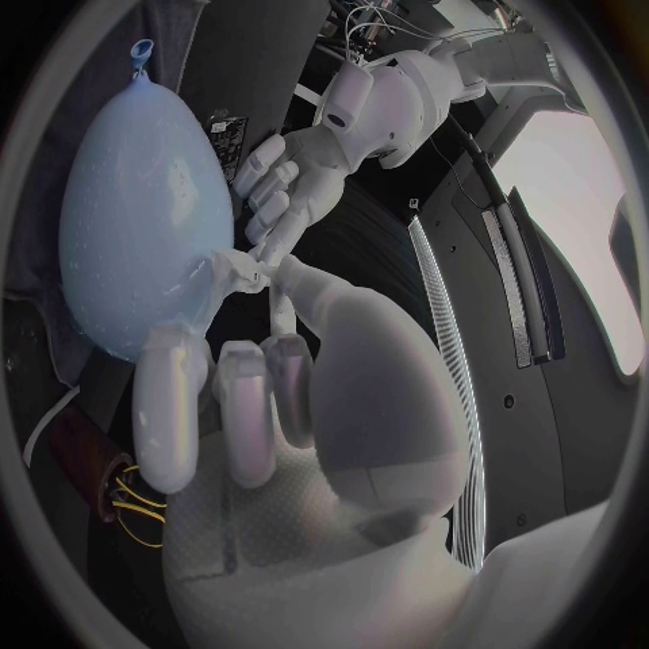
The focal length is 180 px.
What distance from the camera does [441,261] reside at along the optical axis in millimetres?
1837

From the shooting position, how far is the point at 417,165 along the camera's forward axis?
2063 millimetres

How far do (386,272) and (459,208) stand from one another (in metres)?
1.384

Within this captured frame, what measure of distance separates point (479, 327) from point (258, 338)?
1687mm

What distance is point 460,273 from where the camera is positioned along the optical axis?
153.5 centimetres

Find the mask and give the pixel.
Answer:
(253, 271)

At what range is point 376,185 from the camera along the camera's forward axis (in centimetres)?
235.9

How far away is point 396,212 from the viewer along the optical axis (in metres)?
2.544

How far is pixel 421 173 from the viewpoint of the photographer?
2121mm

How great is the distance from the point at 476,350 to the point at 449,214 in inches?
60.56

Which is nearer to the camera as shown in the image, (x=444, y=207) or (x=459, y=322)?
(x=459, y=322)

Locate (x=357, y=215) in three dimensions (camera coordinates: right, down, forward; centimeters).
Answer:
(40.1, -89.9, 173.3)

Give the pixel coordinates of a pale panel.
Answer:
[575,203]

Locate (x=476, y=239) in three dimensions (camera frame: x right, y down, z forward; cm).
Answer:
(163.7, -69.9, 138.8)

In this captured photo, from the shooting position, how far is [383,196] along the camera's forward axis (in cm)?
243.7

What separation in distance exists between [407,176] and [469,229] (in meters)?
1.223

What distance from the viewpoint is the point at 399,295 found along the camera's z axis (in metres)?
1.512
